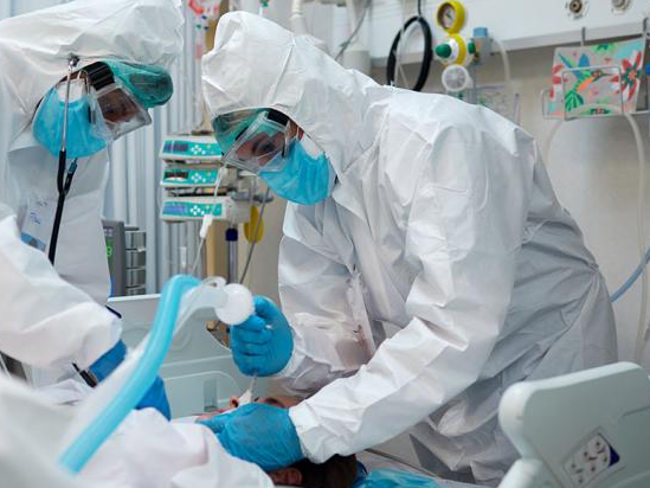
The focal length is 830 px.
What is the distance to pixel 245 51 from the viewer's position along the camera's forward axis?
1728mm

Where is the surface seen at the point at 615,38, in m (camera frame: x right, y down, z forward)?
(0.76, -0.54, 2.23)

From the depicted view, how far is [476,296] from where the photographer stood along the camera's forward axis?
1.53 metres

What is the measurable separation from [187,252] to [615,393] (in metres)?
2.00

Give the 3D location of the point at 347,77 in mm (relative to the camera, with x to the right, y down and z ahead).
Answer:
(48, -362, 1816)

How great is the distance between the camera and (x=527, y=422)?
110 cm

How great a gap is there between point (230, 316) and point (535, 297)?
75 centimetres

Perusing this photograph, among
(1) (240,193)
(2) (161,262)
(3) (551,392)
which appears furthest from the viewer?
(2) (161,262)

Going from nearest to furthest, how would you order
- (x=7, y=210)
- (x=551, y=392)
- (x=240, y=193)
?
(x=551, y=392) → (x=7, y=210) → (x=240, y=193)

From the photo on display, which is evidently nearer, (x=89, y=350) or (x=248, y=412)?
(x=89, y=350)

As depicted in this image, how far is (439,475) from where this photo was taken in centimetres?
196

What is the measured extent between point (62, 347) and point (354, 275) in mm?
841

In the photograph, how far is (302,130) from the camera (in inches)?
69.3

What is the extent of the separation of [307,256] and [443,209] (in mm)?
550

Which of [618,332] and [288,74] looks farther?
[618,332]

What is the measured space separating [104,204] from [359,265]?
139cm

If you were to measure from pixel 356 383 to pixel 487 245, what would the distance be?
0.35m

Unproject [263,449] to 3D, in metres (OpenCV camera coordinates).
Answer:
(-0.11, 0.38, 1.52)

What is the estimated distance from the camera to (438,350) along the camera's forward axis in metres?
1.51

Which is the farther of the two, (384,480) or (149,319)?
(149,319)

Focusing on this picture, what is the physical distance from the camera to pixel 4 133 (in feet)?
5.33

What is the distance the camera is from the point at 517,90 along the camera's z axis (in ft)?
8.11

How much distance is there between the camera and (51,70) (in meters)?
1.65
